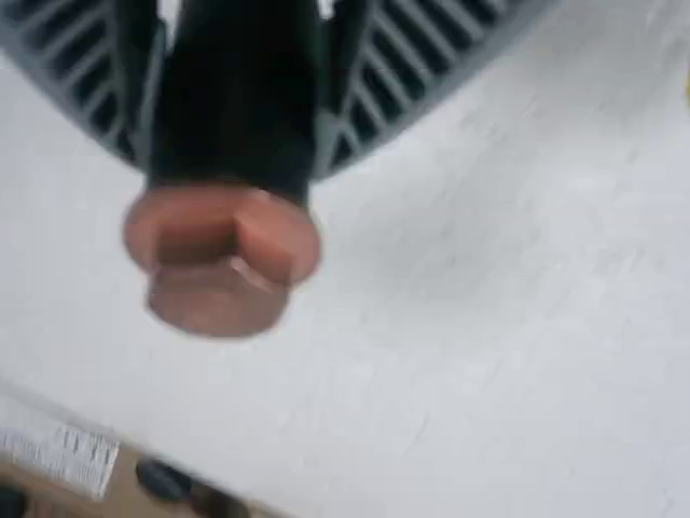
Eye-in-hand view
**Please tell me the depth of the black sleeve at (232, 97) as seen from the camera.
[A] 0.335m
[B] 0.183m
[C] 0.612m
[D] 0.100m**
[D]

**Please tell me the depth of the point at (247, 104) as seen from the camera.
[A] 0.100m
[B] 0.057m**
[A]

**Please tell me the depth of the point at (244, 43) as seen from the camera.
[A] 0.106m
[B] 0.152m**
[A]

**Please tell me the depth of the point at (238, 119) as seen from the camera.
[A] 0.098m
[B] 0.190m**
[A]

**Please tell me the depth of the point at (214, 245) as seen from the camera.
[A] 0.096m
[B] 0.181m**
[A]

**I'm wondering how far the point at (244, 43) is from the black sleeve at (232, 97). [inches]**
0.6in

